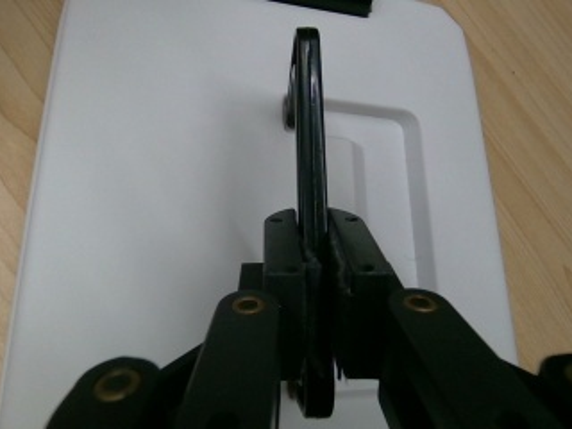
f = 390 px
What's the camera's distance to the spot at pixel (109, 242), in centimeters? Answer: It's about 12.3 centimeters away.
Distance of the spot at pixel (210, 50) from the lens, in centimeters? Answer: The camera is 15.1 centimeters from the spot at pixel (210, 50).
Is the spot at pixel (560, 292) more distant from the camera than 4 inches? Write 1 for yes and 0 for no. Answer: 1
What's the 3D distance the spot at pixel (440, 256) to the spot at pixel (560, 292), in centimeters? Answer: approx 9.4 centimeters
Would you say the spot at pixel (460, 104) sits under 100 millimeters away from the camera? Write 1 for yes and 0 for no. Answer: 0
